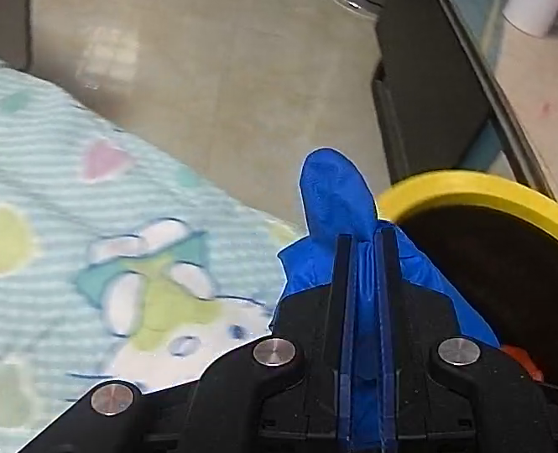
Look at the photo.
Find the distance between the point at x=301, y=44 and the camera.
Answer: 1.438 m
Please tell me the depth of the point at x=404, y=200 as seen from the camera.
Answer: 0.375 m
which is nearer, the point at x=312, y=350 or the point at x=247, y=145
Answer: the point at x=312, y=350
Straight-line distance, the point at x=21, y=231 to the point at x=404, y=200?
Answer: 0.265 m
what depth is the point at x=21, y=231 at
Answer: 0.215 m
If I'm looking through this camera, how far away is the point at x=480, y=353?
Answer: 0.077 m
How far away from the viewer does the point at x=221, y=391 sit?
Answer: 0.074 m
